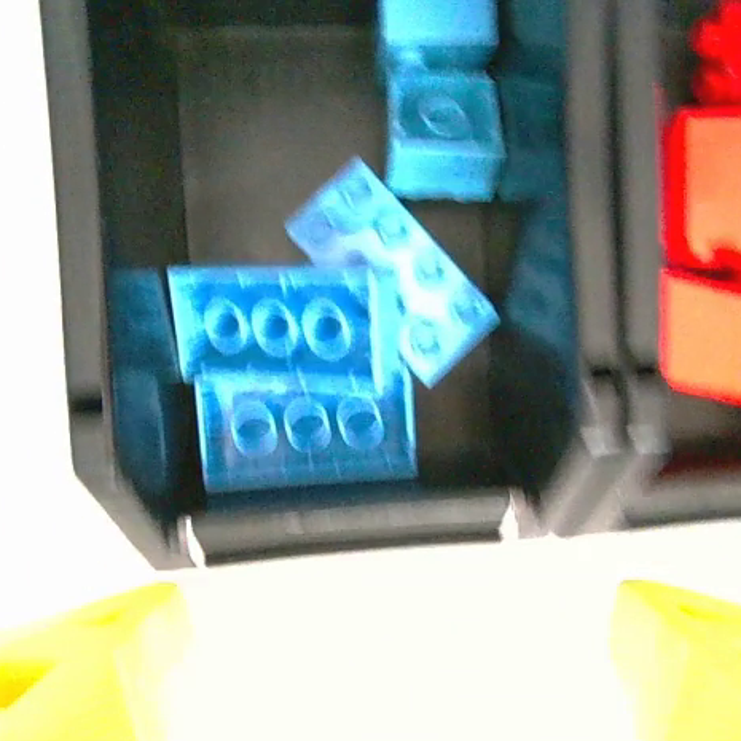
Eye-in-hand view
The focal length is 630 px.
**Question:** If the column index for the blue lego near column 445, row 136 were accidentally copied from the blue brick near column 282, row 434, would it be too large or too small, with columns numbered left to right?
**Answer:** Too small

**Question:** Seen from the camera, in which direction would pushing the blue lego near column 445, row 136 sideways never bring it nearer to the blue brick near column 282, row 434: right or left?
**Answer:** Right

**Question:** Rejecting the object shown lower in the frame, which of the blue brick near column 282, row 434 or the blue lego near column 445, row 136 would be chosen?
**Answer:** The blue lego

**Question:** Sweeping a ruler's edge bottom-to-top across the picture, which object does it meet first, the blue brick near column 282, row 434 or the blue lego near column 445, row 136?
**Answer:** The blue brick

